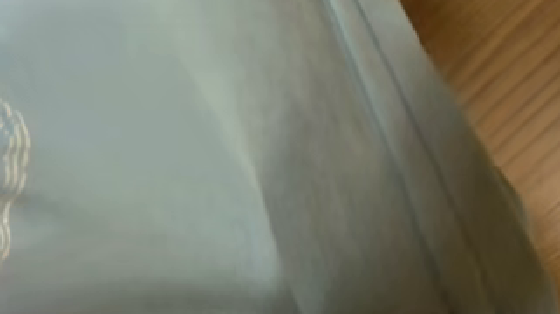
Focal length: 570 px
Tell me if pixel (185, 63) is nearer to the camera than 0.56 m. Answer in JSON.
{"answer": true}
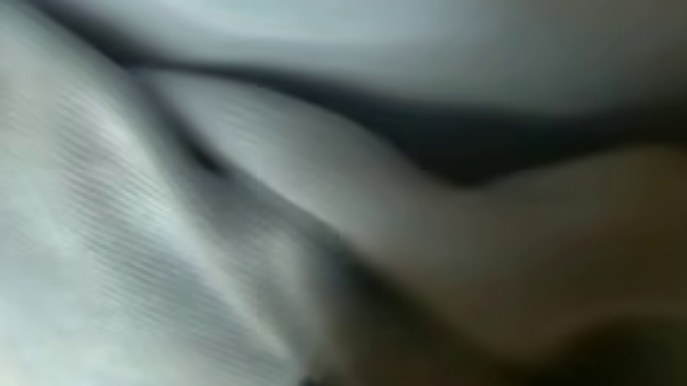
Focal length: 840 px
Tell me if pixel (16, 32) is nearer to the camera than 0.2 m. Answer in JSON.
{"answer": true}
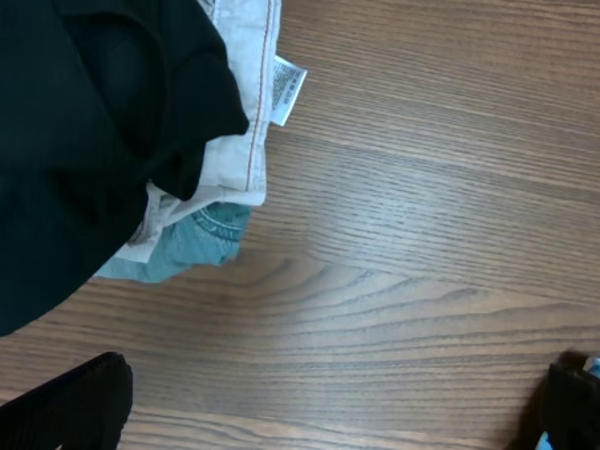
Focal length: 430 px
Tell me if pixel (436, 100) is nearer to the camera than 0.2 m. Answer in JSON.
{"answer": false}
